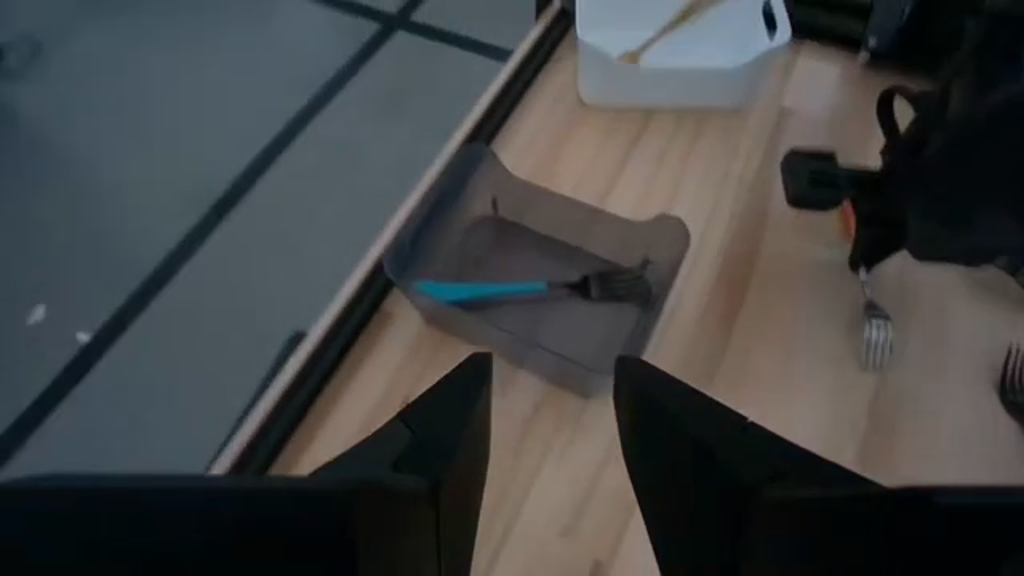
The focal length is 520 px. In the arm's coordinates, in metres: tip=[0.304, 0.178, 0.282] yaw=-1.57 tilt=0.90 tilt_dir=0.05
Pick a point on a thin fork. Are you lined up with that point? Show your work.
Thin fork: pixel (876, 352)
Where the gripper would land if it went straight down: (559, 540)
Offset right in the picture ≈ 0.258 m
Offset up in the picture ≈ 0.132 m
Picture right, in the arm's axes = (cos(yaw), sin(yaw)) = (cos(-1.57), sin(-1.57)) = (0.001, -1.000)
Picture up, in the arm's axes = (-sin(yaw), cos(yaw)) = (1.000, 0.001)
Move = offset right · picture right + offset up · picture up = 0.258 · (0.001, -1.000) + 0.132 · (1.000, 0.001) = (0.132, -0.258) m
Target = tip + move = (0.304, 0.178) + (0.132, -0.258) = (0.436, -0.080) m
Length of the move = √(0.132² + (-0.258)²) = 0.290 m
Lined up (within 0.02 m)? 0.290 ≥ 0.02, so no
